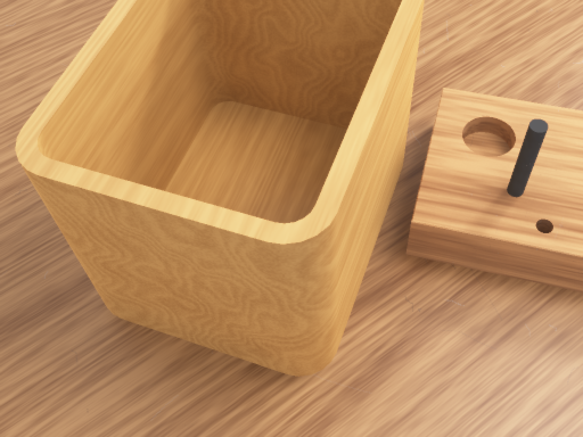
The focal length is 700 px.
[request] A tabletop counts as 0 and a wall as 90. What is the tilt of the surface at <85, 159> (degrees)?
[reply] 90°.
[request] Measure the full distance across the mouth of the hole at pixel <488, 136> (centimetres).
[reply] 2.6 centimetres.
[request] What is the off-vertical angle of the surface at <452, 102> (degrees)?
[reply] 90°.
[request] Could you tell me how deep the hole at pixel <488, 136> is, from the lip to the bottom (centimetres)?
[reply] 1.2 centimetres.
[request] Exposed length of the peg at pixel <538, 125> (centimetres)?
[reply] 4.5 centimetres.
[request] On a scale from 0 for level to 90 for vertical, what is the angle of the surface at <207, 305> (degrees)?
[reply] 90°.
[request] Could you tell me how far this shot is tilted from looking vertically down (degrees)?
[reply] 34°.
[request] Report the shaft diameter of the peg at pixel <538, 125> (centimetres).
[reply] 0.8 centimetres.
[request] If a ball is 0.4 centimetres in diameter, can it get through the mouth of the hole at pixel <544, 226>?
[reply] Yep.
